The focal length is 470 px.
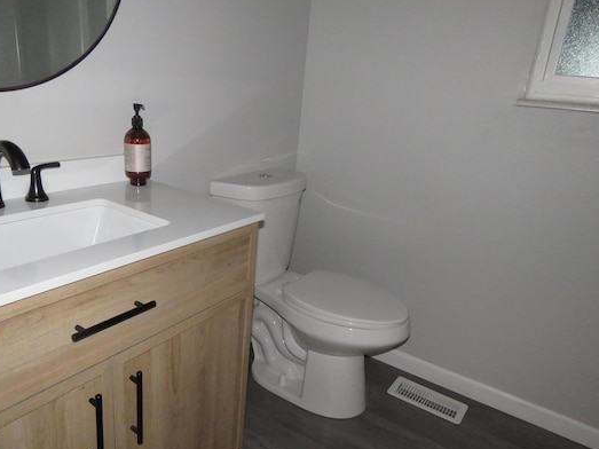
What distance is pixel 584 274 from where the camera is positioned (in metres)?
1.72

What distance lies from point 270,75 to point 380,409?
144 centimetres

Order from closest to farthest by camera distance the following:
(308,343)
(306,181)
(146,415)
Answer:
1. (146,415)
2. (308,343)
3. (306,181)

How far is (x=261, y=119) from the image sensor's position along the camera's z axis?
1944 millimetres

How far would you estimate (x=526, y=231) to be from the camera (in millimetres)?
1786

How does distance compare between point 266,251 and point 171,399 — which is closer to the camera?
point 171,399

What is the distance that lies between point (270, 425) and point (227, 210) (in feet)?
3.17

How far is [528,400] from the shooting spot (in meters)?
1.93

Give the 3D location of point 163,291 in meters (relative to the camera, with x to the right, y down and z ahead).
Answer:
(-0.30, 0.15, 1.02)

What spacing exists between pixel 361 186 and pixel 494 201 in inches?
21.5

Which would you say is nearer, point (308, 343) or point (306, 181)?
point (308, 343)

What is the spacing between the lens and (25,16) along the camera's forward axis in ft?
3.69

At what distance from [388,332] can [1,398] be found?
1.20 m

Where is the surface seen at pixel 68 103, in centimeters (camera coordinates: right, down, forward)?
(-62, -33, 124)

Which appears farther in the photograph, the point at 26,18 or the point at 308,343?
the point at 308,343

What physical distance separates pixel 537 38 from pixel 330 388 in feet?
4.77

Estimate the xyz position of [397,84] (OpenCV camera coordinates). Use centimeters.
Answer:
(40, -57, 192)

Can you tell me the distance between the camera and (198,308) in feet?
3.73

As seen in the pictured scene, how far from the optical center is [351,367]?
1800 millimetres

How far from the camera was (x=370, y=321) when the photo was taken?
162cm

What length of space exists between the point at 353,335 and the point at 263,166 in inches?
32.4

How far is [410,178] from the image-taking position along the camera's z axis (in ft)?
6.46

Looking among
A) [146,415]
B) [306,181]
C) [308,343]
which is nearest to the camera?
[146,415]
